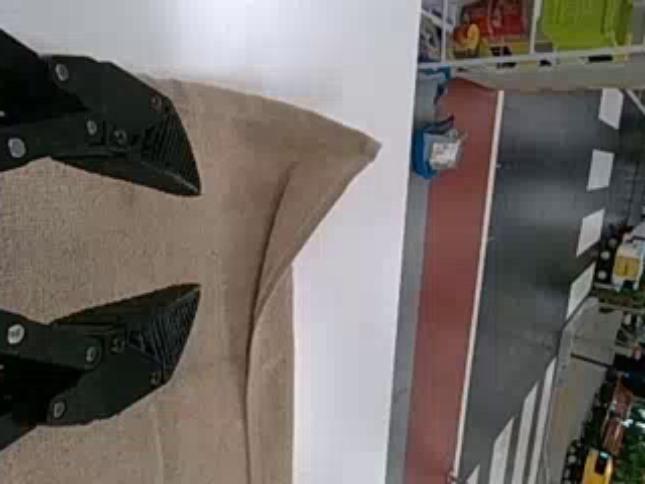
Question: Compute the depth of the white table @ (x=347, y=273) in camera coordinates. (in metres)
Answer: Roughly 0.455 metres.

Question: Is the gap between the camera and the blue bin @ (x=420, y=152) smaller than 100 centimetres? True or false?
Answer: false

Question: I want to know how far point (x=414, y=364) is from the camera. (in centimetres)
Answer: The depth is 253.3 centimetres.

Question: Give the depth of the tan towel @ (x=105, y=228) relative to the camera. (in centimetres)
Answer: Maybe 26.1 centimetres.

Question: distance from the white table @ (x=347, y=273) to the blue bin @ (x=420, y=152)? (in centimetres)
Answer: Around 168.2 centimetres.

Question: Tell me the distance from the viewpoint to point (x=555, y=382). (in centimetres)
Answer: Roughly 614.4 centimetres.

